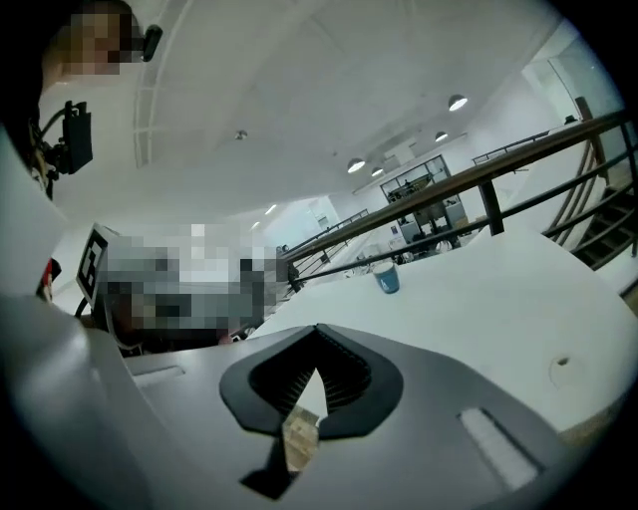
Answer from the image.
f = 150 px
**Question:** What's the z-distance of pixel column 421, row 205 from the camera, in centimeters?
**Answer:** 58.5

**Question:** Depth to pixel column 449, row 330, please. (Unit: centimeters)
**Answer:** 25.8

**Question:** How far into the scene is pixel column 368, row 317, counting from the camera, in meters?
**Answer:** 0.464

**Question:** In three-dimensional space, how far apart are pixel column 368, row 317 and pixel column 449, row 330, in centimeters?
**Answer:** 24.9

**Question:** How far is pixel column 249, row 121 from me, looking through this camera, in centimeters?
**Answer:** 215.4

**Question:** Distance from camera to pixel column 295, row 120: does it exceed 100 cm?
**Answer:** yes

